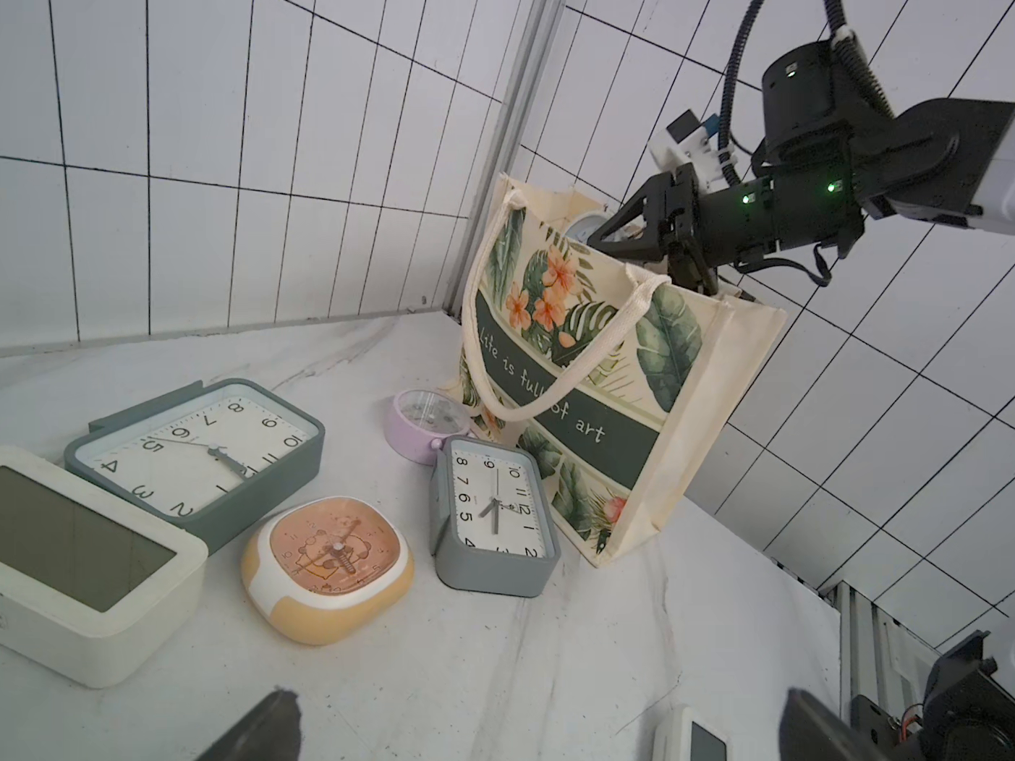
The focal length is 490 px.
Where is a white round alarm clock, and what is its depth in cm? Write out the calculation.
Position in the image: (326, 558)
Edge pixels: (287, 511), (364, 623)
Size in the image = sqrt((364 - 287)**2 + (623 - 511)**2) = 136 px
Physical size ~ 9.0 cm
Distance from the camera = focal length * physical size / size in the image = 490 * 9.0 / 136 = 32.4 cm
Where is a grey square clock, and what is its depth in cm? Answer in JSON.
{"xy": [206, 453], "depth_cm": 35.2}
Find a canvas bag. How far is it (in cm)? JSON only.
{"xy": [611, 363], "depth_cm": 42.0}
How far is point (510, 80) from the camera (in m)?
0.70
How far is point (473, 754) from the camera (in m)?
0.30
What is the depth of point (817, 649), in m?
0.52
